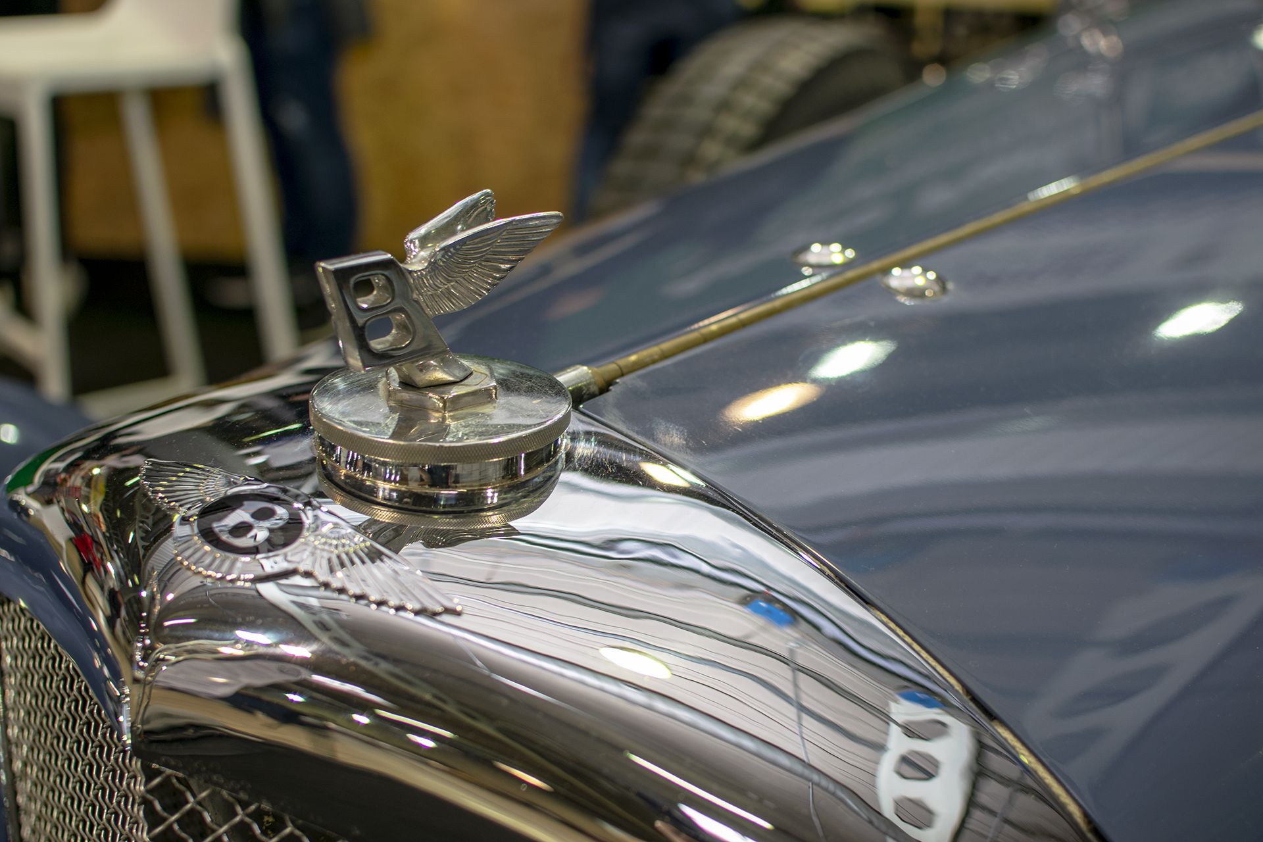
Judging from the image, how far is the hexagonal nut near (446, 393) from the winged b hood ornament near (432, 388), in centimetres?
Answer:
0.6 centimetres.
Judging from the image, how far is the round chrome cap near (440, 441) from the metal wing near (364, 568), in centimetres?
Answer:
5.2 centimetres.
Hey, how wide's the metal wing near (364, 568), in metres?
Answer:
0.020 metres.
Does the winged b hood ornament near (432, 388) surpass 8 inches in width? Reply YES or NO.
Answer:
NO.
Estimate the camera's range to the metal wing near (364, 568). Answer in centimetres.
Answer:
54.0 centimetres.
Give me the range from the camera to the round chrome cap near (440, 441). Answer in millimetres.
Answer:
557 millimetres.
